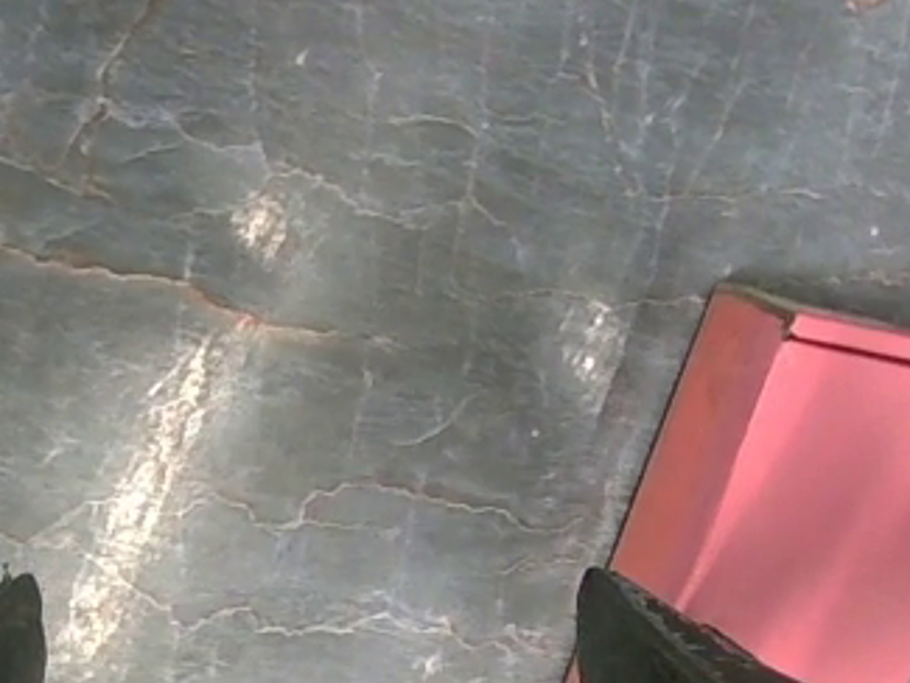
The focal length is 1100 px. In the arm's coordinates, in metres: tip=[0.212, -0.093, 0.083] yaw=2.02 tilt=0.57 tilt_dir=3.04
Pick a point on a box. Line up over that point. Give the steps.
Box: pixel (838, 452)
Going straight down, the gripper lands at: (185, 427)
Offset right in the image ≈ 0.137 m
Offset up in the image ≈ -0.013 m
Image right, in the arm's axes = (cos(yaw), sin(yaw)) = (cos(2.02), sin(2.02)) = (-0.434, 0.901)
Image up, in the arm's axes = (-sin(yaw), cos(yaw)) = (-0.901, -0.434)
Move = offset right × image right + offset up × image up = 0.137 × (-0.434, 0.901) + (-0.013) × (-0.901, -0.434) = (-0.048, 0.129) m
Goal = tip + move = (0.212, -0.093) + (-0.048, 0.129) = (0.164, 0.036) m
Distance to move = √((-0.048)² + 0.129²) = 0.138 m
Lined up already (within 0.02 m)? 0.138 ≥ 0.02, so no
